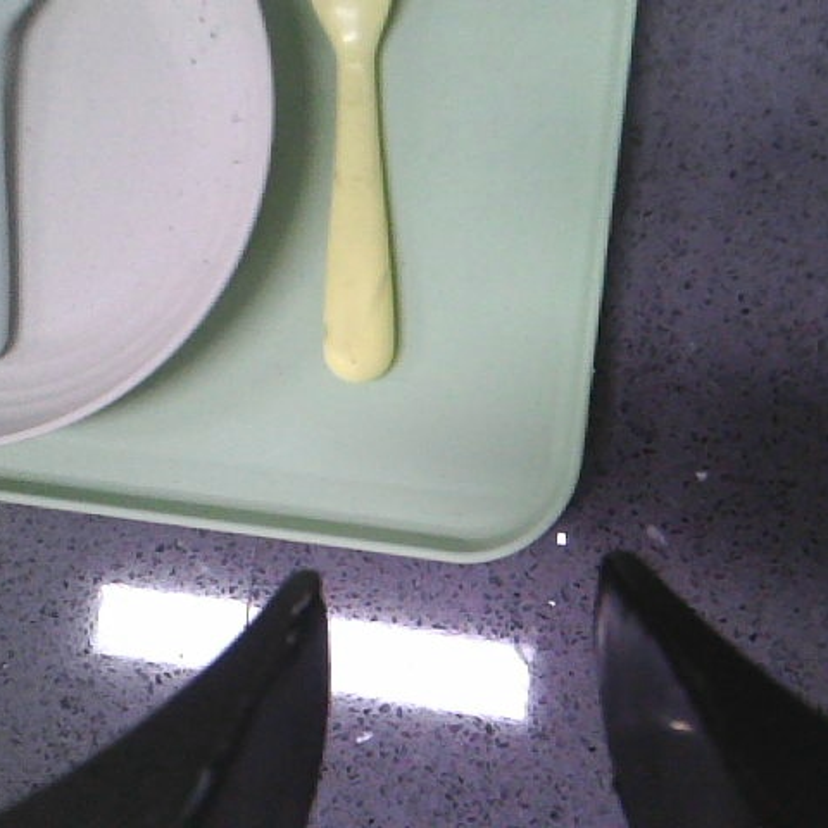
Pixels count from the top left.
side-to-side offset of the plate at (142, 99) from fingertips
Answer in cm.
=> 10.4 centimetres to the left
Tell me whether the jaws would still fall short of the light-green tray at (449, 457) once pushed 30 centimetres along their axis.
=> nope
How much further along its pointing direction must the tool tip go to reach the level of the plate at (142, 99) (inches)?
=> roughly 7.5 inches
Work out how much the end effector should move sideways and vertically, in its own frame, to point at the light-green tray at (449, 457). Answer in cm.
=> 0.5 centimetres to the left / 3.9 centimetres down
